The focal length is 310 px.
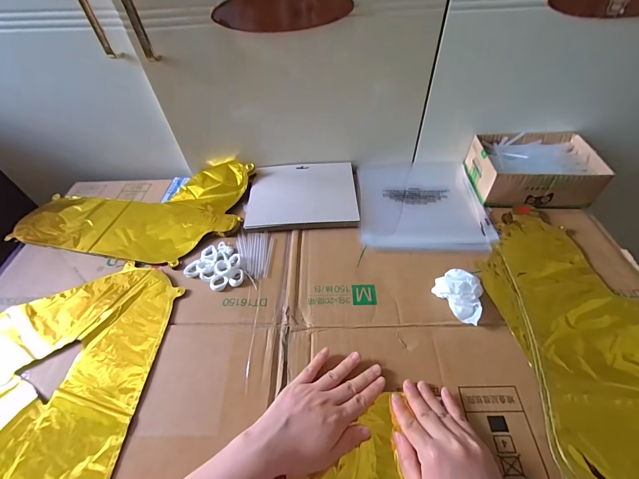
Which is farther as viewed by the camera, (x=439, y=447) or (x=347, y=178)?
(x=347, y=178)

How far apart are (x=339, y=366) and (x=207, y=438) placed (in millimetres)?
163

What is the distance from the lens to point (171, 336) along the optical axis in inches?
16.38

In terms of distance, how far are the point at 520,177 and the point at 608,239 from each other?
171 mm

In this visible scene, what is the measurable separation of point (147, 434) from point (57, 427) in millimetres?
106

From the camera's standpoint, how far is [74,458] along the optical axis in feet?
1.079

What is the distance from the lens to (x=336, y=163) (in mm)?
630

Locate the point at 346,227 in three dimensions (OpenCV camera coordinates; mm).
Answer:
(45, -21, 523)

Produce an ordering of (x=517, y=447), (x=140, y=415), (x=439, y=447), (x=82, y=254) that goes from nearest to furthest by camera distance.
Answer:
1. (x=439, y=447)
2. (x=517, y=447)
3. (x=140, y=415)
4. (x=82, y=254)

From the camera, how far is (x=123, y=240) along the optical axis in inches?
20.66

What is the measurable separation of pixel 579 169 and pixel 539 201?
8.5 cm

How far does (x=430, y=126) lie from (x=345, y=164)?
23.5 cm

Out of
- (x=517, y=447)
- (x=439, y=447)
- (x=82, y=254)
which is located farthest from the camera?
(x=82, y=254)

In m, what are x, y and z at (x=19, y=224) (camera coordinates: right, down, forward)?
(-0.573, -0.028, 0.586)

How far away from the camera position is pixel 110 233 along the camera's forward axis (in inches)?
21.09

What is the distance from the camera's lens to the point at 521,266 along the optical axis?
18.06 inches

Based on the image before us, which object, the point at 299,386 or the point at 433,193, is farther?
the point at 433,193

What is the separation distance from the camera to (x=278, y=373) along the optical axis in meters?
0.380

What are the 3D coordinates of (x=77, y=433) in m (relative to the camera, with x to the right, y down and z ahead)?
(-0.272, 0.217, 0.344)

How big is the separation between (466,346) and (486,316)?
2.13 inches

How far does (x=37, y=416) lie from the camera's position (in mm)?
355

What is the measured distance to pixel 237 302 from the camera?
445mm

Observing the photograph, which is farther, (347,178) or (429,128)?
(429,128)
